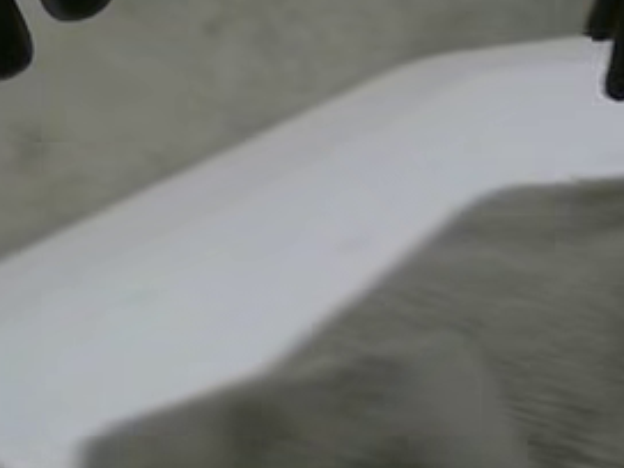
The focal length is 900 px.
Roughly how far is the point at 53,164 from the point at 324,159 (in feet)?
0.73

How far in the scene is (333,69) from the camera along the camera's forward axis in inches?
35.65

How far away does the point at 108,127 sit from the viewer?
748 mm

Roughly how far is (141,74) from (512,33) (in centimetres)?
51.5

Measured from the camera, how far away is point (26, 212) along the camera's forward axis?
705 mm

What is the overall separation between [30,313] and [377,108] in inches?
14.48

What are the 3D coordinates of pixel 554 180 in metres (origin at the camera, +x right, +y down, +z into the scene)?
(0.121, -0.027, 0.448)

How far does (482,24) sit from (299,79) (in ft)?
0.95

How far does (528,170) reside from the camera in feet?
1.55

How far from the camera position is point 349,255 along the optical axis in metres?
0.44

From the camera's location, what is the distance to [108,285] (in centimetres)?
52.4

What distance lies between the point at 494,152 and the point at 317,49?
1.312 feet

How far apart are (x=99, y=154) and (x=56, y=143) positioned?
0.127ft

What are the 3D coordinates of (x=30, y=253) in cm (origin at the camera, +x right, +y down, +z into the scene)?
(-21.0, 1.5, 67.9)

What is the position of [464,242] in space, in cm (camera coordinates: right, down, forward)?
(6.9, 0.4, 40.4)

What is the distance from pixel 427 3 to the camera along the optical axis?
990mm

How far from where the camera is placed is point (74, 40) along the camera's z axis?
28.57 inches

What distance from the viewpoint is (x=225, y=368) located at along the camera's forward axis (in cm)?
35.9
